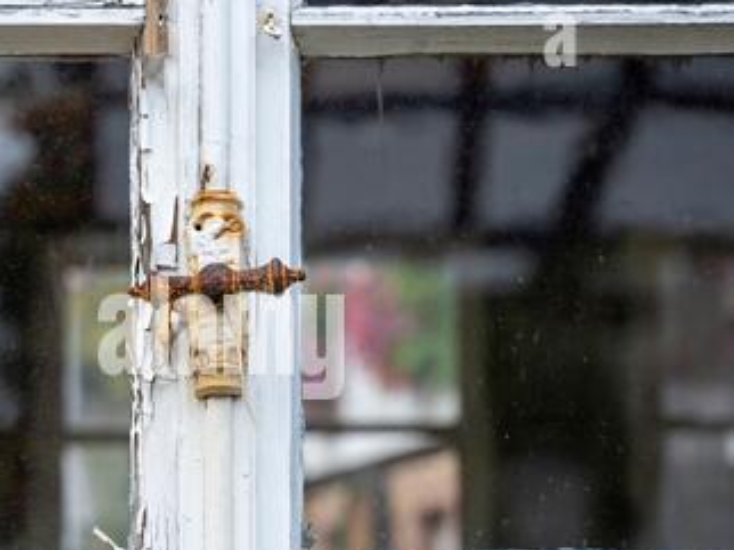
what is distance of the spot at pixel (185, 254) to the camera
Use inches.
About 57.7 in from the camera.
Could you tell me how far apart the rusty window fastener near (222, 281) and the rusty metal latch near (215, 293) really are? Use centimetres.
Roughly 0.9 cm in a straight line.
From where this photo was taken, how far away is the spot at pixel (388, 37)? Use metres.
1.506 m from the camera.
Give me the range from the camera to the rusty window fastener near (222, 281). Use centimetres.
Maybe 144.4 cm.
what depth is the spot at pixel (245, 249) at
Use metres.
That's 1.462 m.
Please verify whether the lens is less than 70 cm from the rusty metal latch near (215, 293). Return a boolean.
false
